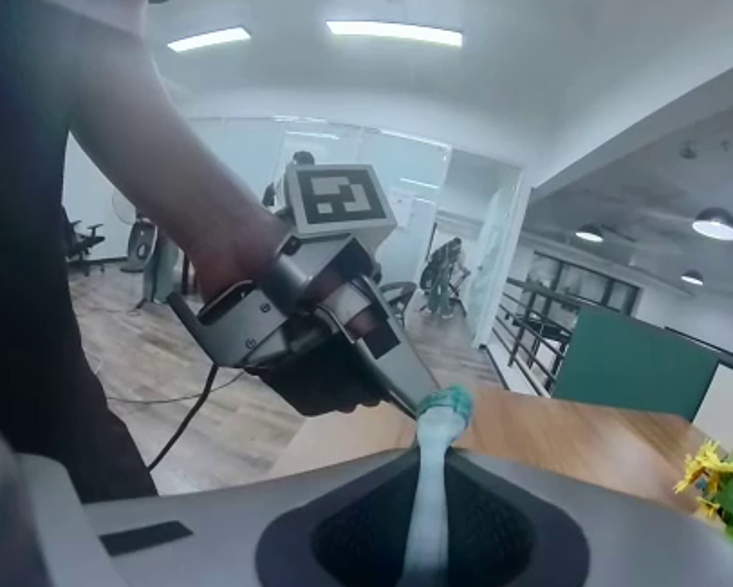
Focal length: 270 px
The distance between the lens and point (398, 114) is 284 centimeters.
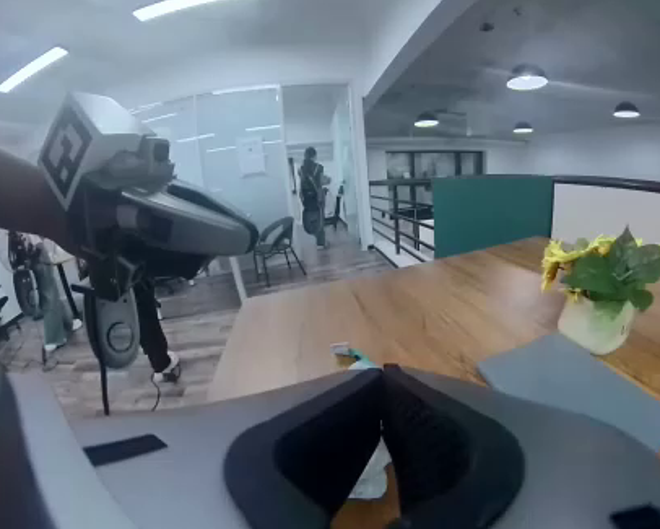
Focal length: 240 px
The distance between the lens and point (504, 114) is 409 centimeters.
